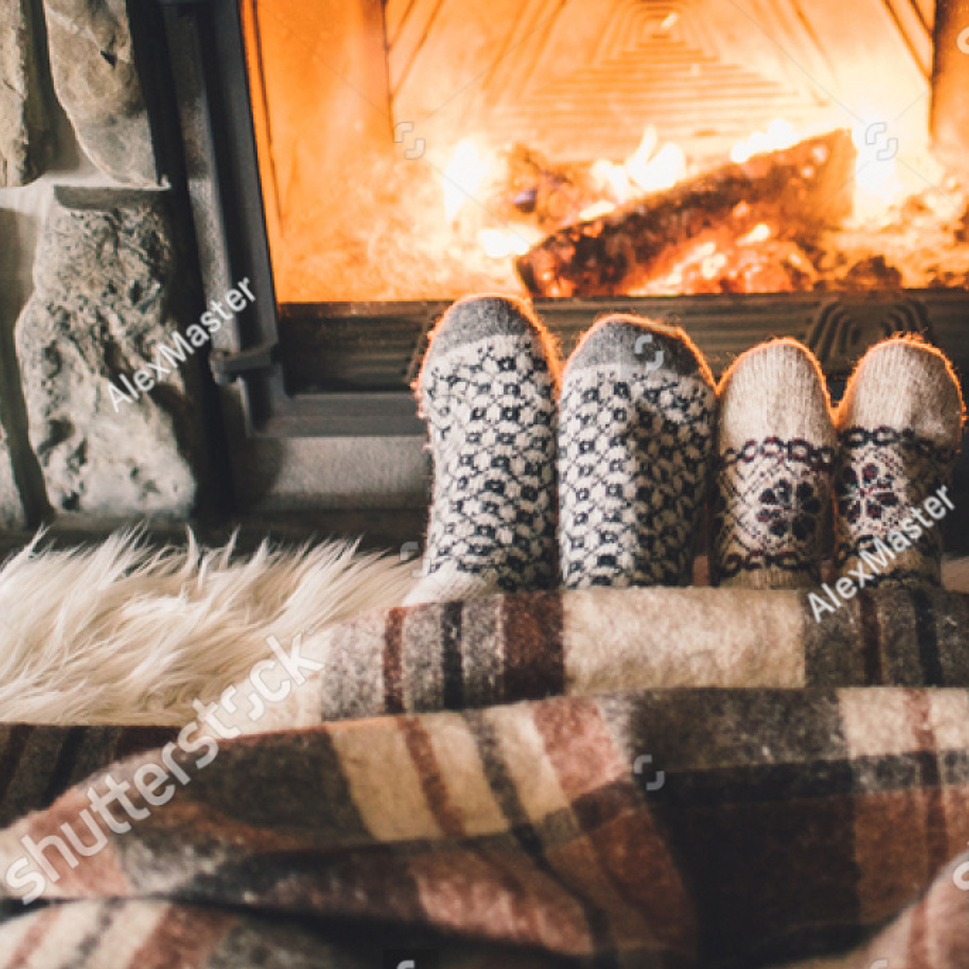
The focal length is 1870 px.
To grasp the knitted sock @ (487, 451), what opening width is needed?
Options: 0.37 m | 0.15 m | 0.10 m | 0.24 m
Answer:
0.10 m
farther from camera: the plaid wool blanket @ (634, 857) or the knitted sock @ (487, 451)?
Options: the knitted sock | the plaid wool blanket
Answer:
the knitted sock
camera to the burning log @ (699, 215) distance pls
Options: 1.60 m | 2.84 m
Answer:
1.60 m
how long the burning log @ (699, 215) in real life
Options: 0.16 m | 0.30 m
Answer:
0.30 m
